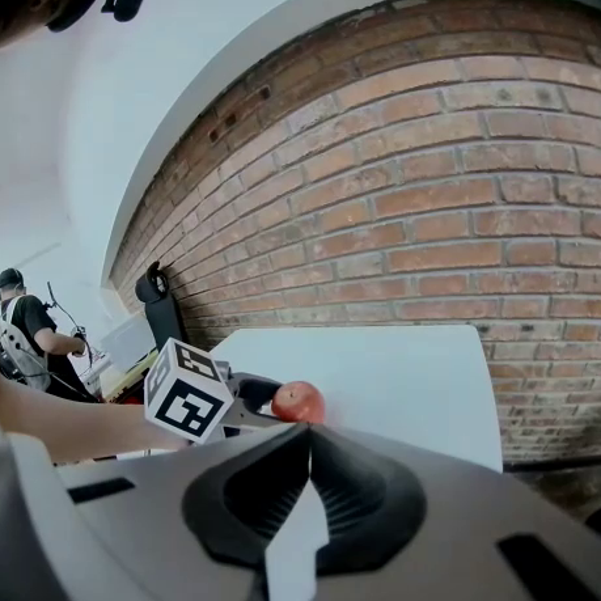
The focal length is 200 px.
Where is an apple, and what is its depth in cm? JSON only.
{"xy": [296, 403], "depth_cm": 25.9}
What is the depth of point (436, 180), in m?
0.274
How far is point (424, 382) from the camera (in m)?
0.307
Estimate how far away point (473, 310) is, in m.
0.367
